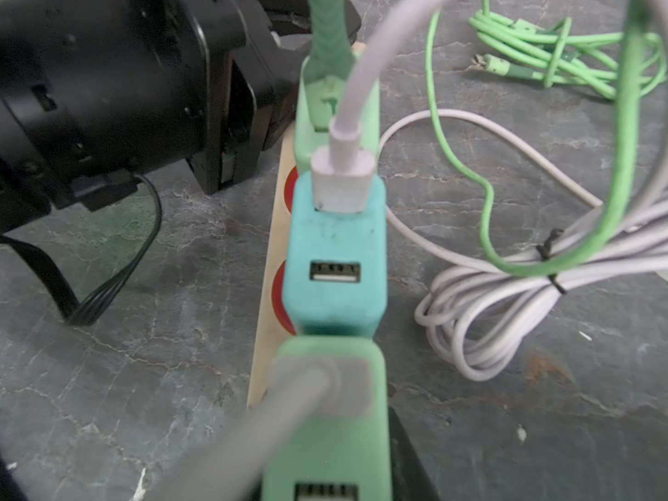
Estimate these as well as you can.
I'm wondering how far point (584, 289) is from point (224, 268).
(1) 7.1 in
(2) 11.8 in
1
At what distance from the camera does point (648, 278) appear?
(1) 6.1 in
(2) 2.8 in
1
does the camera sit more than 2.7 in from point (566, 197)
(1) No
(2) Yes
2
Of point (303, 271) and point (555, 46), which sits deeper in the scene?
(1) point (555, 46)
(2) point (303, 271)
1
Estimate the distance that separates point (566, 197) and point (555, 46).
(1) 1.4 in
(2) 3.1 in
2
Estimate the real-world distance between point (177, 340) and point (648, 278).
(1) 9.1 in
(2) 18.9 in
1
